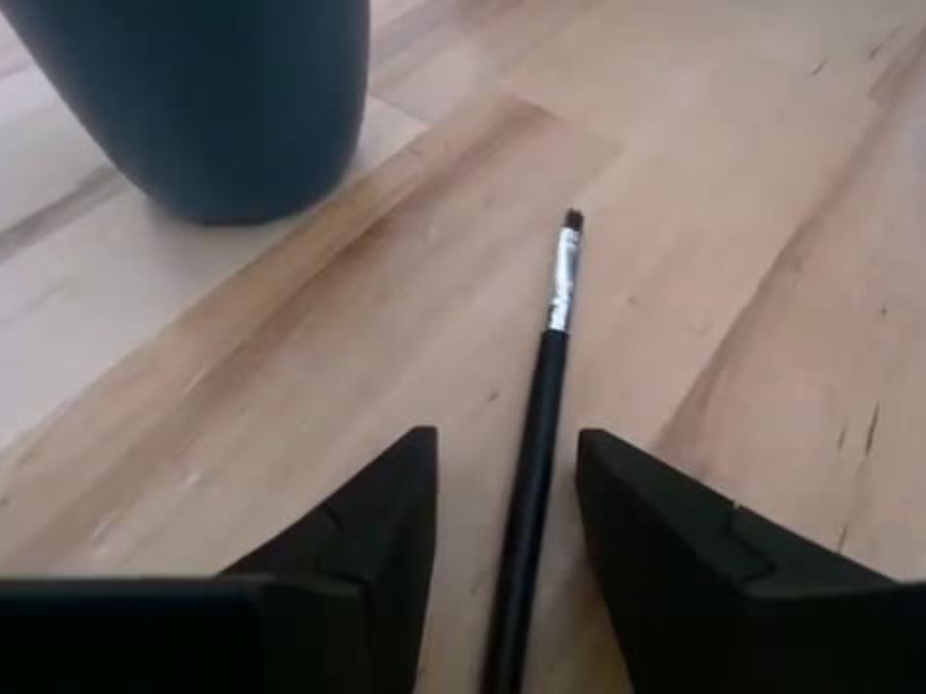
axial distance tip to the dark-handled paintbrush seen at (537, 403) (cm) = 1.1
